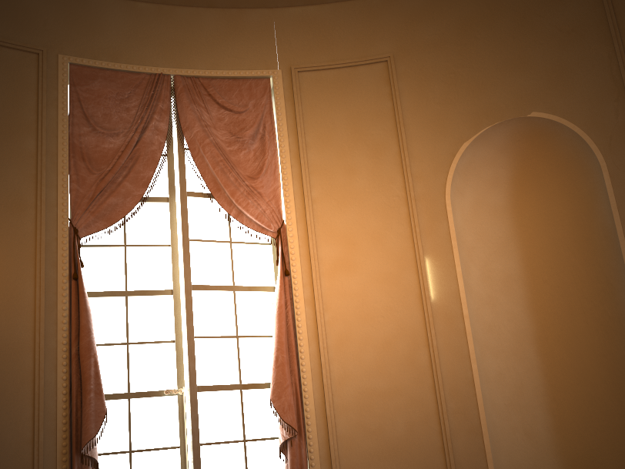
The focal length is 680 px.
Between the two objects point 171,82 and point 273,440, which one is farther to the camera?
point 171,82

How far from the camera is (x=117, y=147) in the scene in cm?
420

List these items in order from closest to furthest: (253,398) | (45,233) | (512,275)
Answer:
(45,233) < (253,398) < (512,275)

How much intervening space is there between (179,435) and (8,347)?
108cm

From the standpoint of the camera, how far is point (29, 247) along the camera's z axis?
3814 mm

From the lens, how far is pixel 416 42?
15.4 ft

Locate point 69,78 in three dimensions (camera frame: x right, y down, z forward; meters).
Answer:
(-1.51, -0.97, 4.28)

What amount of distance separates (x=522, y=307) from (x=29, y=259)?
3.02 meters

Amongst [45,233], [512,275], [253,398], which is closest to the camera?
[45,233]

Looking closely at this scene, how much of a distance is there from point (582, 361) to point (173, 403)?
2.52m

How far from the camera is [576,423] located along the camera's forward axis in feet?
13.6

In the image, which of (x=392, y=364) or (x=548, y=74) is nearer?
(x=392, y=364)

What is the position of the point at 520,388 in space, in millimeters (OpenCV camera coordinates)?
(1305, 965, 4239)

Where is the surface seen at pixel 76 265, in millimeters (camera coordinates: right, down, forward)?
(-1358, 178, 3924)

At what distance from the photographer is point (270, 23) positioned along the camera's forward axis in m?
4.82

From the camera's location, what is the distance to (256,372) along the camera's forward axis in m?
4.20

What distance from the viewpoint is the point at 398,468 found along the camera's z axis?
3872 mm

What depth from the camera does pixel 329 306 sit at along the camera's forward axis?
13.7ft

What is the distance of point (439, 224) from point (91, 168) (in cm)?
215

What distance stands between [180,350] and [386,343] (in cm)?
125

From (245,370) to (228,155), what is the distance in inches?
54.5

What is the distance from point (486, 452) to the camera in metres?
3.83
